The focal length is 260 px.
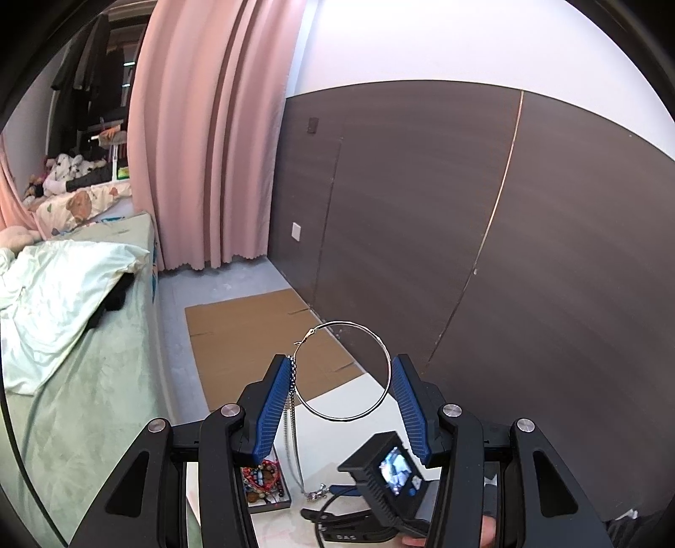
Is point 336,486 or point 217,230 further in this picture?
point 217,230

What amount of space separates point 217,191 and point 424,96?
47.29 inches

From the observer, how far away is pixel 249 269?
1725mm

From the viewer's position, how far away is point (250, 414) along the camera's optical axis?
7.4cm

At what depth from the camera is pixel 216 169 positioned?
123.8 centimetres

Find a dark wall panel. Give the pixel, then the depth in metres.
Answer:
(506, 231), 0.560 metres

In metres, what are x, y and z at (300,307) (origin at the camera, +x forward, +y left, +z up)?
(1.470, 0.221, -0.080)

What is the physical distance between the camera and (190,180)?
1205mm

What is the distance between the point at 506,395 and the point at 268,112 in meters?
1.762

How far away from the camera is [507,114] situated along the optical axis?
454mm

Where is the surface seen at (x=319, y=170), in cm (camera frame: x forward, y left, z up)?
(117.9, 9.5, 60.2)

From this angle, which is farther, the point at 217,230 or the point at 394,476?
the point at 217,230

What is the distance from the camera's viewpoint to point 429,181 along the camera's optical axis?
721 millimetres

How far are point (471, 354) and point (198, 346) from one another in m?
1.116

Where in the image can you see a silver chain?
[292, 438]

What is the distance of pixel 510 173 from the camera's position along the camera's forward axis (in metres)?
0.507

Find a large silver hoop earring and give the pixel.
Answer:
(379,345)

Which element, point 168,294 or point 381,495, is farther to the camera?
point 168,294

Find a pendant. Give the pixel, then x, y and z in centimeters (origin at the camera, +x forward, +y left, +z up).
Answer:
(323, 491), at (32.1, 2.5, -31.2)

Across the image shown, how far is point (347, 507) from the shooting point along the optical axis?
0.988ft

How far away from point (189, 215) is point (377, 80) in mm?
1238
